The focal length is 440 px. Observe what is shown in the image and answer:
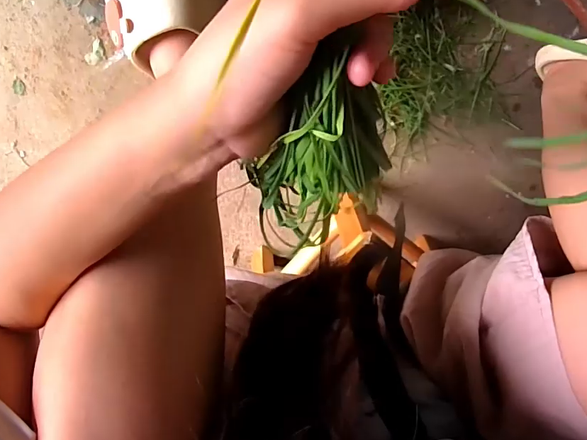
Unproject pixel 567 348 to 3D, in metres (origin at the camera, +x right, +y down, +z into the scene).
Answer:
(0.165, 0.089, 0.231)

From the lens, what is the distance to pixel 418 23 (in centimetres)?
62.7

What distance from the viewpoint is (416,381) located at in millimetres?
357

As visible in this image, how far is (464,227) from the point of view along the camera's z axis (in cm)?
77.7

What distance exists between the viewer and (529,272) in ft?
0.954

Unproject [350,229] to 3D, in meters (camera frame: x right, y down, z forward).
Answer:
(0.077, 0.012, 0.589)

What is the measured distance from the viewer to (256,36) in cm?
13.5

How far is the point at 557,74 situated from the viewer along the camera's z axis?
466mm

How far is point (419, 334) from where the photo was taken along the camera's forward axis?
36.8 cm

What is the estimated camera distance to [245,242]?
0.830m

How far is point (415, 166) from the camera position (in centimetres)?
74.2
